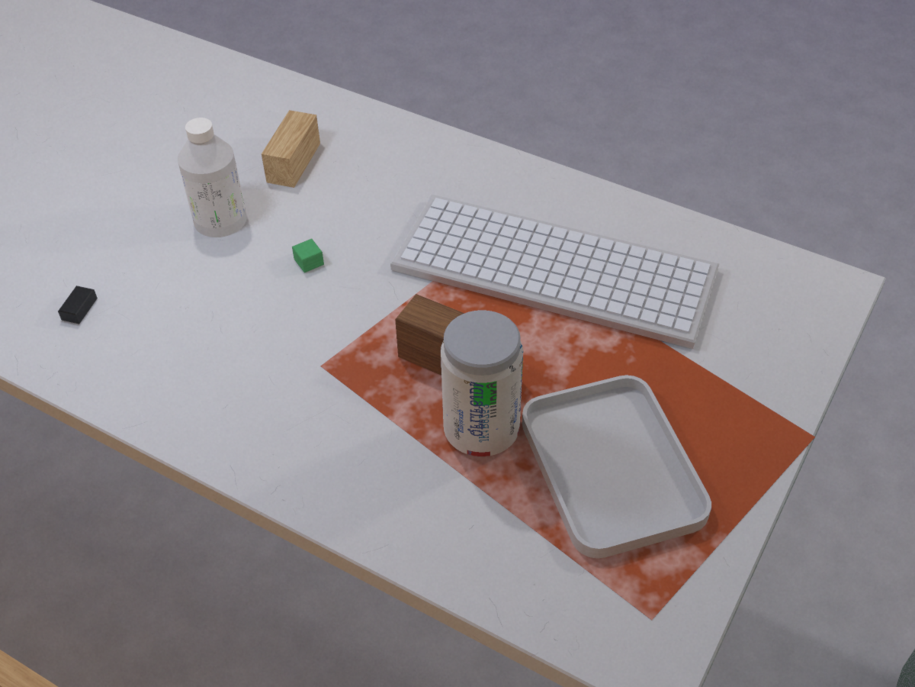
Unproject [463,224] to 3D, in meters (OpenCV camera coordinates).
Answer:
(0.008, -0.143, 1.319)

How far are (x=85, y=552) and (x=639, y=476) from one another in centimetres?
121.9

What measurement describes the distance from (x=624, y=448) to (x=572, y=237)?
0.300 metres

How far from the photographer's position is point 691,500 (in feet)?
3.515

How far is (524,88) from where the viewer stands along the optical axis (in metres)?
2.839

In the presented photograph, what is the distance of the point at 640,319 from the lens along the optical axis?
3.981ft

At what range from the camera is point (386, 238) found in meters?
1.328

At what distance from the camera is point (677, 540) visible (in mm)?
1046

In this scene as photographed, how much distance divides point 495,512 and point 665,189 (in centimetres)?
164.9

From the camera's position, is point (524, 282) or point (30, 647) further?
point (30, 647)

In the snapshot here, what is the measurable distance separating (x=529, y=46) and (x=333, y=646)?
1773 mm

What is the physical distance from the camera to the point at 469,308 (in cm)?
125.0

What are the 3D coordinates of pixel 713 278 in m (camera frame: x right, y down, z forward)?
(0.291, -0.073, 1.257)

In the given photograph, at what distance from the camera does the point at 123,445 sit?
1.137 m

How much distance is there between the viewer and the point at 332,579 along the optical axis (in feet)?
6.243

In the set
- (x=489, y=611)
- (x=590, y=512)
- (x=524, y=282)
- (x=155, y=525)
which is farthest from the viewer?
(x=155, y=525)

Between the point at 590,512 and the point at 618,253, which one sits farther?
the point at 618,253
